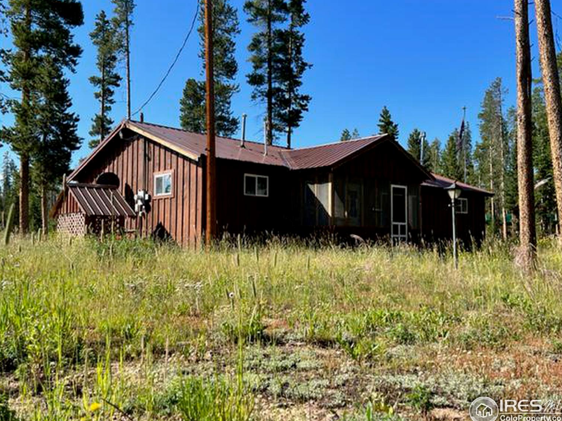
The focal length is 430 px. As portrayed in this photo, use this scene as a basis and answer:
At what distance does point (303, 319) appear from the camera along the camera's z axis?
470 centimetres

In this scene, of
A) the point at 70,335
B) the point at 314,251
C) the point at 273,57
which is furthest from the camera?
the point at 273,57

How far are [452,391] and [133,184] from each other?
607 inches

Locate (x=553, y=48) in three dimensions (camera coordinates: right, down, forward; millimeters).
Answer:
(5239, -3112, 8232)

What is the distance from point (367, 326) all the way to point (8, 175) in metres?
79.2

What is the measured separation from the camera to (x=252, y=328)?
160 inches

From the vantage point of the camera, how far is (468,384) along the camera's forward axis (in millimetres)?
3047

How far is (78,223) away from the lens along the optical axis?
570 inches

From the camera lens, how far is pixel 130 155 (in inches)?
660

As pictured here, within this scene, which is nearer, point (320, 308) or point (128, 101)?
point (320, 308)

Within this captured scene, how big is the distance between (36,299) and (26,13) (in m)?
20.3

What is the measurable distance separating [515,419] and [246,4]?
29.2 metres

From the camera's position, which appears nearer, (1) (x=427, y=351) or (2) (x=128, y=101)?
(1) (x=427, y=351)

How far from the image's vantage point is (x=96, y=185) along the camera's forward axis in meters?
16.3

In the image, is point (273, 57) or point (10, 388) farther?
point (273, 57)

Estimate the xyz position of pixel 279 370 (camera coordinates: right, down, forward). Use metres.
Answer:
(-0.01, 1.23, 3.32)

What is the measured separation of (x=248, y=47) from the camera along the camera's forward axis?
91.7 feet

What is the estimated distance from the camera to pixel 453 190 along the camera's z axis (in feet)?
39.0

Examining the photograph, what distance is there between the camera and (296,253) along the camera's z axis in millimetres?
10536

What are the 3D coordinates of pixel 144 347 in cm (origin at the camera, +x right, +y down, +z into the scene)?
(-118, 119, 376)

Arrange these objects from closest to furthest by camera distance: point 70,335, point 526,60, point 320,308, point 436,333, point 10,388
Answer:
1. point 10,388
2. point 70,335
3. point 436,333
4. point 320,308
5. point 526,60

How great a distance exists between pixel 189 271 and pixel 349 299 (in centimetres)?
286

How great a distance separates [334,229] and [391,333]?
1046 cm
